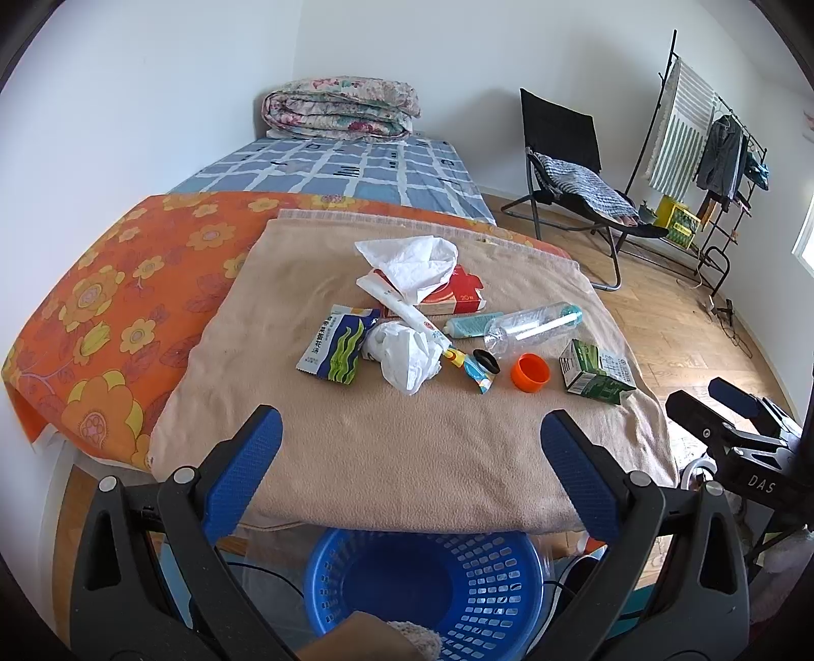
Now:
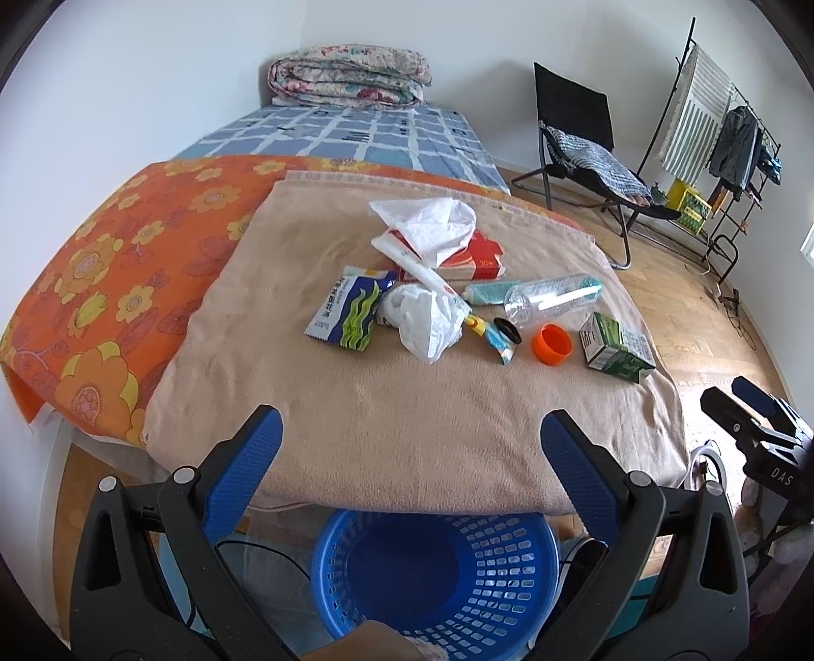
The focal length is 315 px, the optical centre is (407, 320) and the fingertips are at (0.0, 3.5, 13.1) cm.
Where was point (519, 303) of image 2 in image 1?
[498, 335]
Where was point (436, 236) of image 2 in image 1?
[417, 275]
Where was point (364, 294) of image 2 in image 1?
[350, 331]
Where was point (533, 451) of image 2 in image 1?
[511, 474]
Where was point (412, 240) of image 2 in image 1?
[394, 279]
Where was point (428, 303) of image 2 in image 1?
[407, 340]
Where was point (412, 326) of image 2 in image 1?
[392, 362]
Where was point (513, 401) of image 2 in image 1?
[491, 428]
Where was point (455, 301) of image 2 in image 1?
[434, 336]
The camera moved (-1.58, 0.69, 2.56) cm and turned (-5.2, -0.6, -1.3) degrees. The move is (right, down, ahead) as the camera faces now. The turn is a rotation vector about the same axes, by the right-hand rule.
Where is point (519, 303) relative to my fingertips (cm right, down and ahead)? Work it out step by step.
In image 1: (498, 335)
Lens distortion: too large to triangulate
Estimated depth ≈ 35.5 cm
Right of the camera ≈ 13.2 cm
Down from the camera ≈ -2.0 cm
Offset = (right, down, depth) − fingertips = (13.2, -2.0, 35.5) − (0.0, 3.5, 13.1) = (13.2, -5.5, 22.4) cm
Between the fingers? no
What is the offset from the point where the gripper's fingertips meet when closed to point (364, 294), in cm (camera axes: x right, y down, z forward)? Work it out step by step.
In image 1: (350, 331)
Lens distortion: small
With the camera's turn undone = (350, 331) rotated by (5.2, 0.6, 1.3) degrees = (353, 301)
Shift in x = 353 − 364 = -11 px
Pixels from centre = 353 − 407 = -54 px
Depth = (focal length × move right − pixels from centre × move ahead) ÷ shift = (315 × (-1.58) − (-54) × 2.56) ÷ (-11) = (-497.7 − (-138.24)) ÷ (-11) = -359.46 ÷ (-11) = 32.7 cm
Right of the camera = (x − centre x) × depth ÷ focal length = (364 − 407) × 32.7 ÷ 315 = -4.5 cm
Down from the camera = (y − centre y) × depth ÷ focal length = (294 − 320) × 32.7 ÷ 315 = -2.7 cm
Offset = (right, down, depth) − fingertips = (-4.5, -2.7, 32.7) − (0.0, 3.5, 13.1) = (-4.5, -6.2, 19.6) cm
Between the fingers? no
